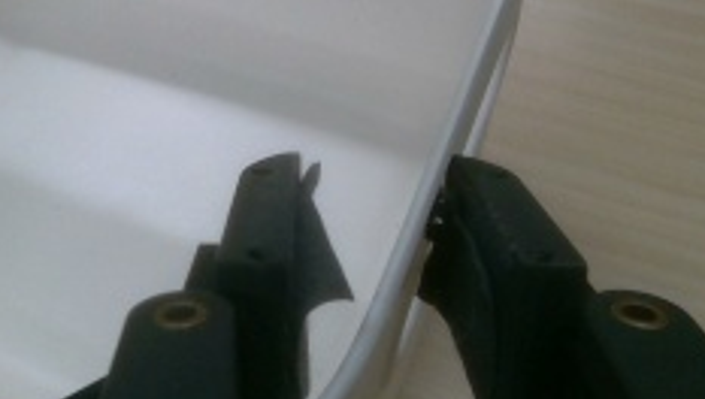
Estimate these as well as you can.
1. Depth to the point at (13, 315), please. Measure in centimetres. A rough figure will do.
23cm from the camera.
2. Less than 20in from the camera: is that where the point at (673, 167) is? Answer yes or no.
Yes.
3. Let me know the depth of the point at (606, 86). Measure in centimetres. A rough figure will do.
28cm or so.
